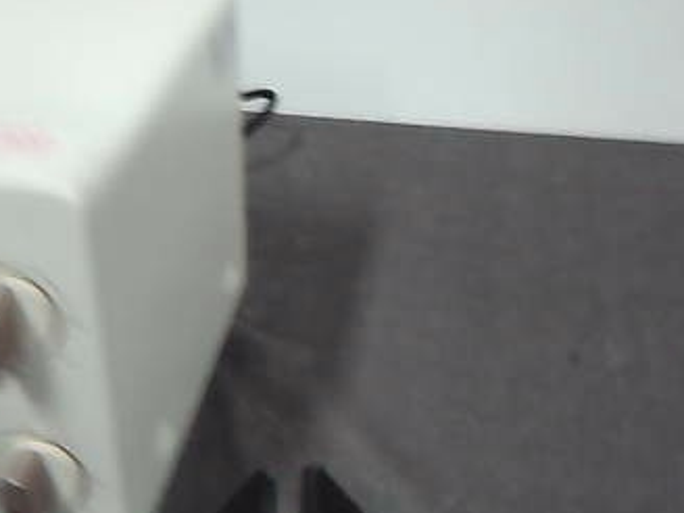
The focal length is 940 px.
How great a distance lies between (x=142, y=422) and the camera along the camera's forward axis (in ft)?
1.156

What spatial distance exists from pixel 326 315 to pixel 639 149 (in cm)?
32.3

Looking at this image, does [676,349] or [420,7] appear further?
[420,7]

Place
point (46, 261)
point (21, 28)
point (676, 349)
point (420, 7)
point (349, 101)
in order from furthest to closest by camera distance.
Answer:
1. point (349, 101)
2. point (420, 7)
3. point (676, 349)
4. point (21, 28)
5. point (46, 261)

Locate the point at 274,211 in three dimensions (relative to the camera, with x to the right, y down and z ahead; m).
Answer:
(-0.047, -0.031, 0.646)

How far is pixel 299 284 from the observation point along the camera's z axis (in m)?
0.576

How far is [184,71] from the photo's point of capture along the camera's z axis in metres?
0.357

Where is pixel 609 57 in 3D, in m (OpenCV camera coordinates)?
(0.197, -0.147, 0.714)

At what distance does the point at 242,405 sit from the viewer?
0.484 metres

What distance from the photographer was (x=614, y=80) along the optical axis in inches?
28.48

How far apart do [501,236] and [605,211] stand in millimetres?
82

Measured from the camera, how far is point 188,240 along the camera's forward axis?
38.7cm

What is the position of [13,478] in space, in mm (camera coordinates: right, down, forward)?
(-113, 77, 318)

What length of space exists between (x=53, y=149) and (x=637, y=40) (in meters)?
0.531

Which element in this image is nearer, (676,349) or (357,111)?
(676,349)

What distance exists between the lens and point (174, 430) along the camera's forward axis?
397 millimetres

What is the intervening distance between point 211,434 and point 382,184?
277 mm

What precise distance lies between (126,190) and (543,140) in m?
0.500

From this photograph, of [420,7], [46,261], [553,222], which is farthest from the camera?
[420,7]

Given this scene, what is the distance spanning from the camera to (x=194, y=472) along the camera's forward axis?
0.444 m

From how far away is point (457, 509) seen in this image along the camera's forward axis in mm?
433

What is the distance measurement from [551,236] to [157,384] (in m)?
0.342

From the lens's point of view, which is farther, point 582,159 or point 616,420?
point 582,159
